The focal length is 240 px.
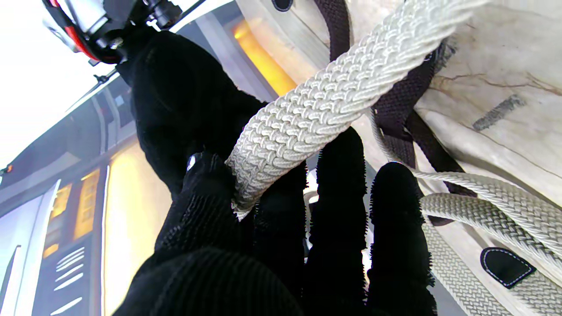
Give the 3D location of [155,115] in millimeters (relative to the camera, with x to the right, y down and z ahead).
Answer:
(-86, -36, 172)

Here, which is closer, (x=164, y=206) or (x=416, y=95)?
(x=416, y=95)

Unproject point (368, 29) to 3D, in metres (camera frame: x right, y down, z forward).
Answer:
(0.092, -0.136, 0.236)

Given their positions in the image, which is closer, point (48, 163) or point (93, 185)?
point (93, 185)

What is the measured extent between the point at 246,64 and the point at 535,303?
81.5cm

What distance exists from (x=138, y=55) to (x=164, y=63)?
0.02 m

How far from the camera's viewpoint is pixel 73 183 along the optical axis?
2.488 feet

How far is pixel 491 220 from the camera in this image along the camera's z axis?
0.17 meters

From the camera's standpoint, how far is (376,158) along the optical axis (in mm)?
460

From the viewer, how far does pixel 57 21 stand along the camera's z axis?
140mm

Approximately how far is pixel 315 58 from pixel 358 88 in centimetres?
31.2

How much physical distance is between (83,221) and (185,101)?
2.246 ft

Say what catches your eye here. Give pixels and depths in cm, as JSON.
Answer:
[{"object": "beige belt", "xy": [325, 109], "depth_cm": 8.9}]

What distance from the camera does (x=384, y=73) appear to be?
0.09 metres

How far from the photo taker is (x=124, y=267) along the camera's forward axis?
1.751 ft

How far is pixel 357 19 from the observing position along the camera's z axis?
24.1 cm

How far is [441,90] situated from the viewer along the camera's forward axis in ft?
0.65

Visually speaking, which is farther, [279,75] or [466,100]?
[279,75]
